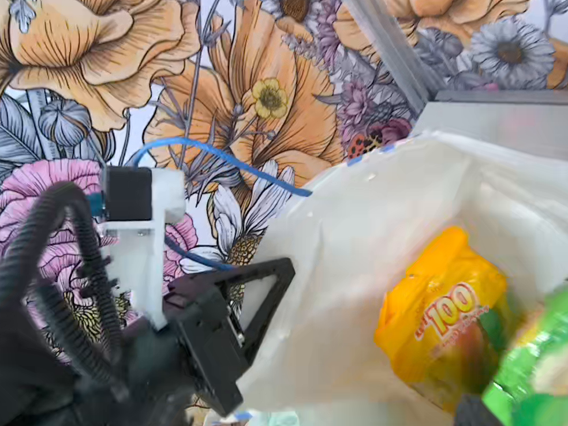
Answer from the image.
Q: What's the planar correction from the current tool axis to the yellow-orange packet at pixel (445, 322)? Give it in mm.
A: Right 101 millimeters, down 133 millimeters
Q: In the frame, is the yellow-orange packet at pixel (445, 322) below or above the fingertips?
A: Above
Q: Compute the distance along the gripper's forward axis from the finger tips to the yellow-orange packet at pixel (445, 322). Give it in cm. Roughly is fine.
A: About 17 centimeters
